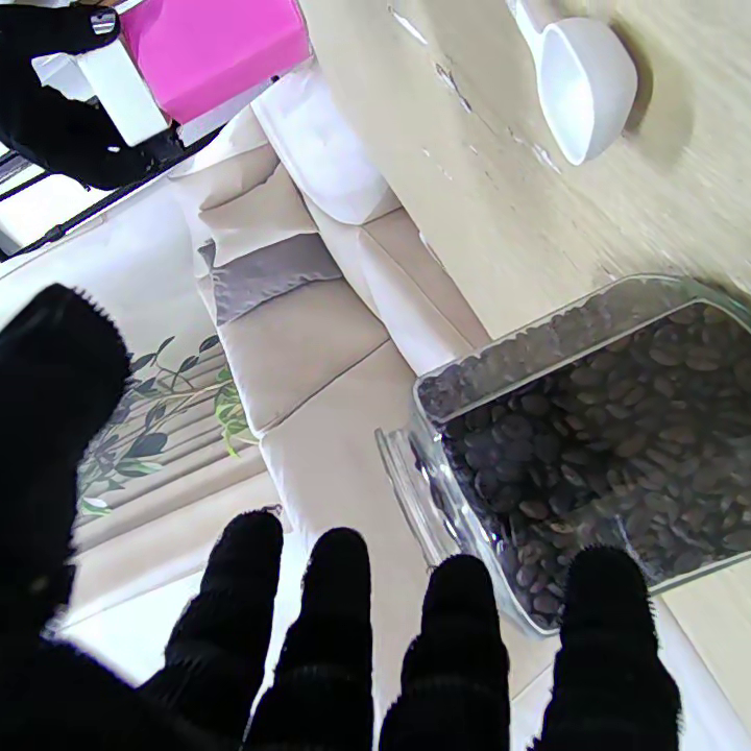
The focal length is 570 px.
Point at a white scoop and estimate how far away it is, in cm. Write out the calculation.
Pixel: (585, 90)
Endpoints: (537, 86), (631, 57)
Size in the image = sqrt((631 - 537)**2 + (86 - 57)**2) = 98 px
True size ~ 3.6 cm
Distance from the camera = focal length * true size / size in the image = 570 * 3.6 / 98 = 20.9 cm
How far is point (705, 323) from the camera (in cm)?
19.4
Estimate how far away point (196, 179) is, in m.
1.012
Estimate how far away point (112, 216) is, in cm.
105.2
